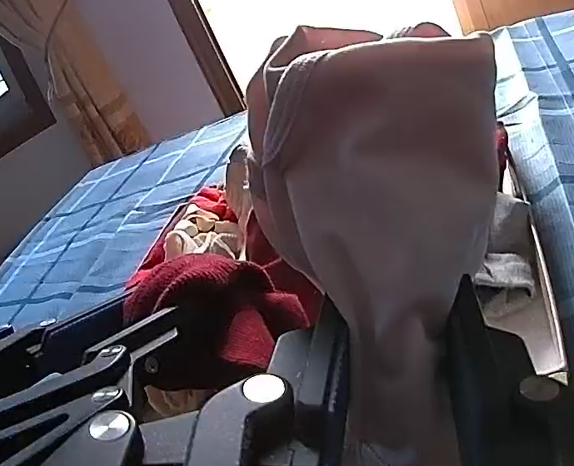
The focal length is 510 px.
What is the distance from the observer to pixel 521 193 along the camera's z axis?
0.309m

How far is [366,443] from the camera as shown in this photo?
0.104 meters

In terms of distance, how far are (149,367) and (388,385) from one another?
0.084 m

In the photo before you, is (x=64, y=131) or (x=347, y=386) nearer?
(x=347, y=386)

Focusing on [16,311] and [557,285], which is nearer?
[557,285]

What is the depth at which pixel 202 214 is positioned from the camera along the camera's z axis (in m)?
0.402

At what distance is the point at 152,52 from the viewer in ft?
4.620

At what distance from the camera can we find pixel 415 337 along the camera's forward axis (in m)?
0.097

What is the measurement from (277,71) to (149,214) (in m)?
0.512

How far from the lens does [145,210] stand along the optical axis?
61.9 centimetres

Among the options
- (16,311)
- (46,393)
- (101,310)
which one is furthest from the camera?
(16,311)

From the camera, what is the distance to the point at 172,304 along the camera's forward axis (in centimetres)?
17.5

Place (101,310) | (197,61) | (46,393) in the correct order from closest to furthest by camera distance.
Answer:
(46,393) < (101,310) < (197,61)

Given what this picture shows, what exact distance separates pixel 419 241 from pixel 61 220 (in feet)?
2.569

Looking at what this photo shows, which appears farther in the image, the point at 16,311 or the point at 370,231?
the point at 16,311

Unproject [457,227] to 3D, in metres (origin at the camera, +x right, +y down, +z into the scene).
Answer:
(0.035, -0.001, 0.101)

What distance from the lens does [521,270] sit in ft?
0.806

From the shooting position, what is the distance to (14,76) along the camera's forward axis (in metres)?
1.405

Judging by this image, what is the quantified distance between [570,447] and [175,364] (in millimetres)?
126

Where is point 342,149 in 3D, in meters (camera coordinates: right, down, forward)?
(0.012, -0.018, 0.108)

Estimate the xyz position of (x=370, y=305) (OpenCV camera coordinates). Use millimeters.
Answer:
(16, 15, 100)

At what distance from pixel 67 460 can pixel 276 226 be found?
0.237ft

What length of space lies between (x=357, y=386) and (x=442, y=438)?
0.021 meters
